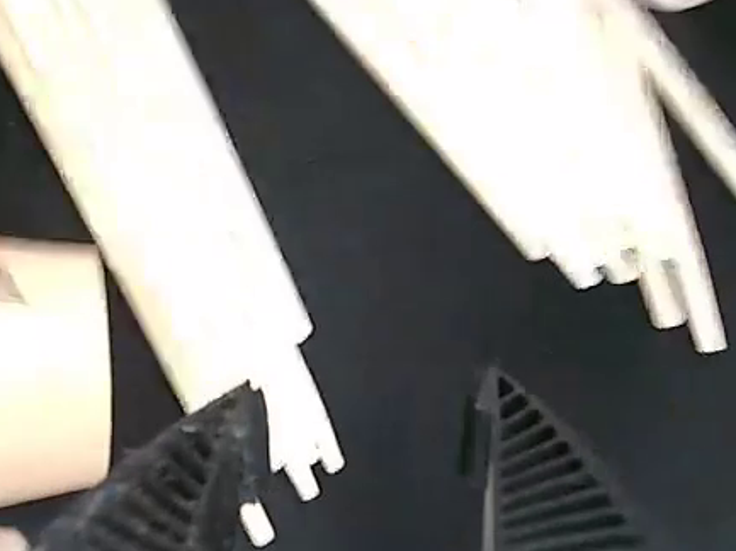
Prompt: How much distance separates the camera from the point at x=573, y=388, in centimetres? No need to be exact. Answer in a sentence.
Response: From the viewpoint of this photo, the point at x=573, y=388 is 24 cm away.

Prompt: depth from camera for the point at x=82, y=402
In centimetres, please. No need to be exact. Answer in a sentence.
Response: The point at x=82, y=402 is at a depth of 16 cm.

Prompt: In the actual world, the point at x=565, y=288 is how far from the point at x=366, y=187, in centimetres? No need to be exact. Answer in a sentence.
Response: The actual distance between the point at x=565, y=288 and the point at x=366, y=187 is close to 7 cm.

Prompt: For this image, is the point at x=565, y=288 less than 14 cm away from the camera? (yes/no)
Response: no

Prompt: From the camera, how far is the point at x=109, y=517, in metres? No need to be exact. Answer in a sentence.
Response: The point at x=109, y=517 lies at roughly 0.10 m from the camera.

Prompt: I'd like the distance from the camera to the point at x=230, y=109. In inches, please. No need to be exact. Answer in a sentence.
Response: The point at x=230, y=109 appears at a camera distance of 8 in.

